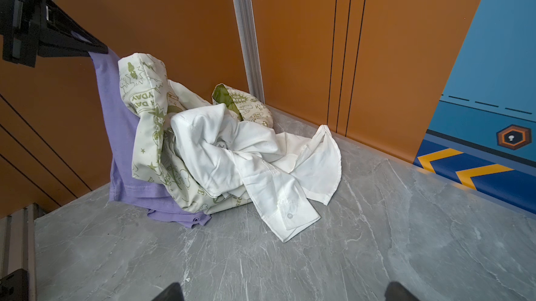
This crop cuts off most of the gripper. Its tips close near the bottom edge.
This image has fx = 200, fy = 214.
The distance from the fingertips to the lavender cloth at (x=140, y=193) is 388 millimeters.
